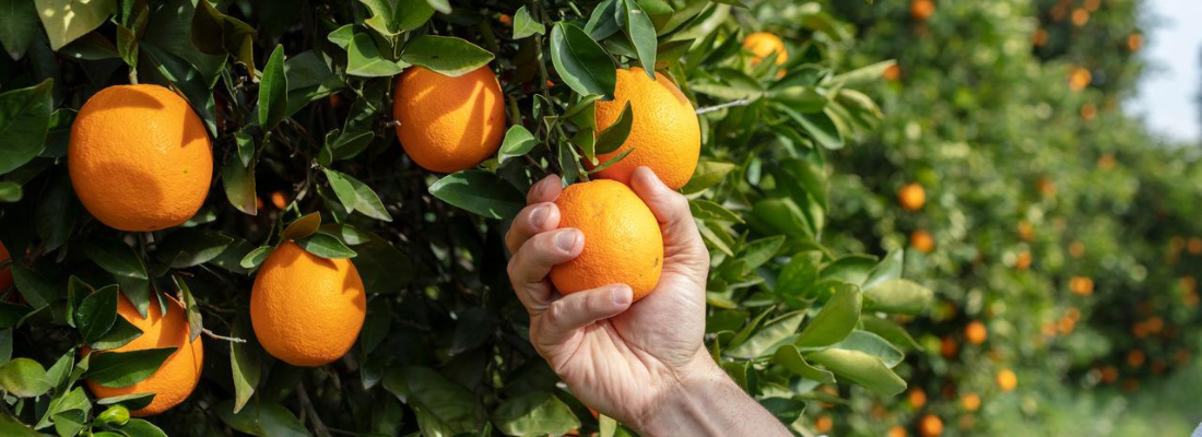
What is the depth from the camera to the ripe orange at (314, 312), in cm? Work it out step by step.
Opposite edges: (293, 242), (294, 366)
Physical size across the line of sight ≈ 10.0 cm
Size in the image = √((294 − 293)² + (366 − 242)²) = 124 px
Focal length ≈ 970 px
Depth = focal length × physical size / size in the image = 970 × 10.0 / 124 = 78.2 cm
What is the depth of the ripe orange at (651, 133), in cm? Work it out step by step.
Opposite edges: (627, 69), (627, 183)
Physical size across the line of sight ≈ 9.6 cm
Size in the image = 183 − 69 = 114 px
Depth = focal length × physical size / size in the image = 970 × 9.6 / 114 = 81.7 cm
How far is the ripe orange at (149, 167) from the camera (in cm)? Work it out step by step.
Opposite edges: (140, 84), (140, 232)
Physical size across the line of sight ≈ 10.5 cm
Size in the image = 232 − 84 = 148 px
Depth = focal length × physical size / size in the image = 970 × 10.5 / 148 = 68.8 cm
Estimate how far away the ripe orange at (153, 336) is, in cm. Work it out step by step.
Opposite edges: (174, 298), (131, 415)
Physical size across the line of sight ≈ 10.1 cm
Size in the image = √((174 − 131)² + (415 − 298)²) = 125 px
Depth = focal length × physical size / size in the image = 970 × 10.1 / 125 = 78.4 cm
